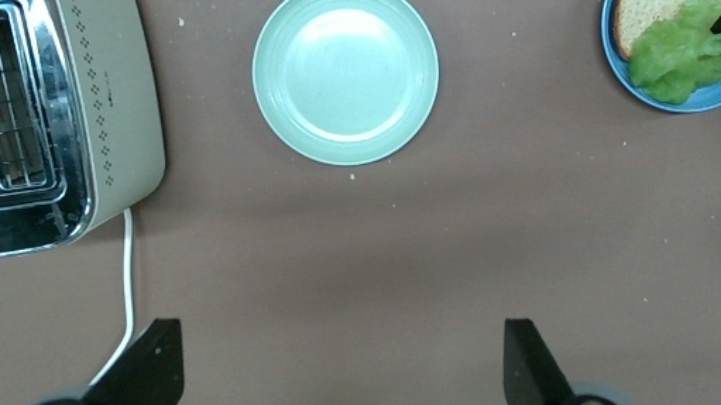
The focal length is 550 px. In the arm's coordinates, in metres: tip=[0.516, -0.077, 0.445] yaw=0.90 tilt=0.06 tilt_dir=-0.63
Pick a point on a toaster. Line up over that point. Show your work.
Toaster: pixel (41, 31)
Spot straight below the gripper: (369, 119)
Error right in the image ≈ -0.250 m
Error up in the image ≈ 0.098 m
Image right, in the arm's axes = (cos(yaw), sin(yaw)) = (cos(0.90), sin(0.90)) = (0.622, 0.783)
Image up, in the arm's axes = (-sin(yaw), cos(yaw)) = (-0.783, 0.622)
Move = error right · image right + error up · image up = -0.250 · (0.622, 0.783) + 0.098 · (-0.783, 0.622) = (-0.232, -0.135) m
Target = tip + move = (0.516, -0.077) + (-0.232, -0.135) = (0.284, -0.212) m
Distance to move = √((-0.232)² + (-0.135)²) = 0.268 m
Lined up before the move (within 0.02 m)? 0.268 ≥ 0.02, so no
